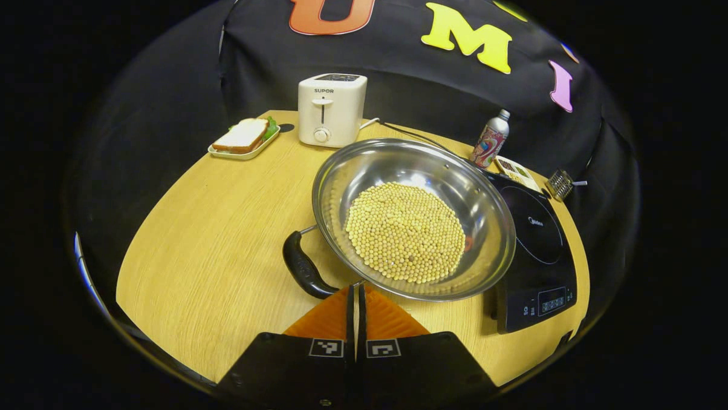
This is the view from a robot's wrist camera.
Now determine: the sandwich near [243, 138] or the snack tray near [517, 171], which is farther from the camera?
snack tray
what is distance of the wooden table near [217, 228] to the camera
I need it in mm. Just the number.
211
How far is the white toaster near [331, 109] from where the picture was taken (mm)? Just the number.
305
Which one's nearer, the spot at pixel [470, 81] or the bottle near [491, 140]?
bottle near [491, 140]
